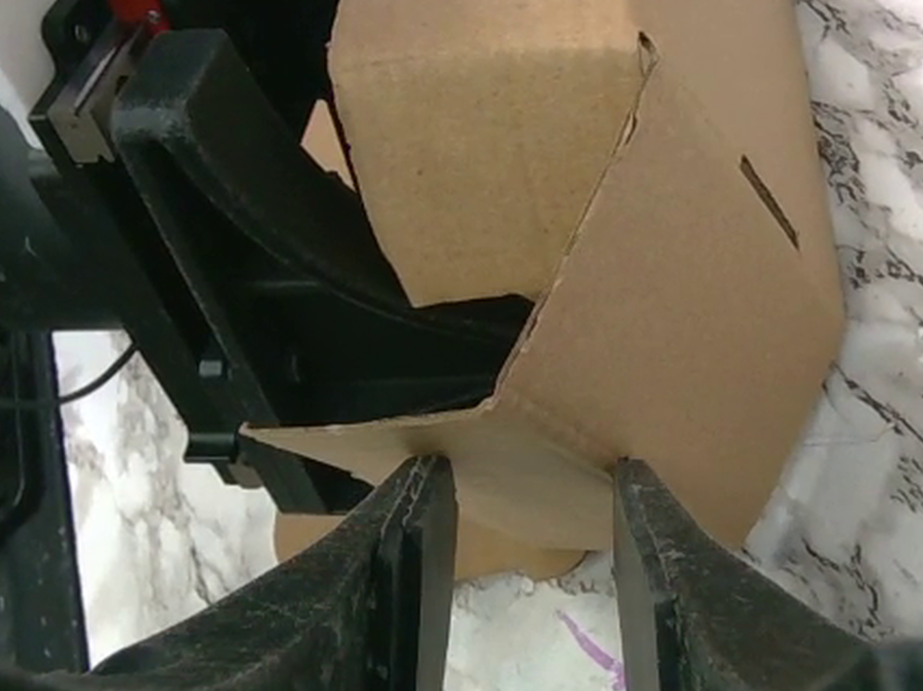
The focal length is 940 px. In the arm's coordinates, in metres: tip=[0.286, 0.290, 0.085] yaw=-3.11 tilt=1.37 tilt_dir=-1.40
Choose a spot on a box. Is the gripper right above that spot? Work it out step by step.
Box: pixel (568, 74)
Spot straight below the gripper: (531, 475)
Error right in the image: about 0.029 m
Error up in the image: about 0.043 m
Image right, in the arm's axes = (cos(yaw), sin(yaw)) = (cos(-3.11), sin(-3.11)) = (-1.000, -0.032)
Image up, in the arm's axes = (-sin(yaw), cos(yaw)) = (0.032, -1.000)
Move = error right * image right + error up * image up = 0.029 * (-1.000, -0.032) + 0.043 * (0.032, -1.000) = (-0.028, -0.044) m
Goal = tip + move = (0.286, 0.290) + (-0.028, -0.044) = (0.258, 0.246) m
Length of the move = sqrt((-0.028)^2 + (-0.044)^2) = 0.052 m
Lined up (within 0.02 m)? 0.052 >= 0.02, so no
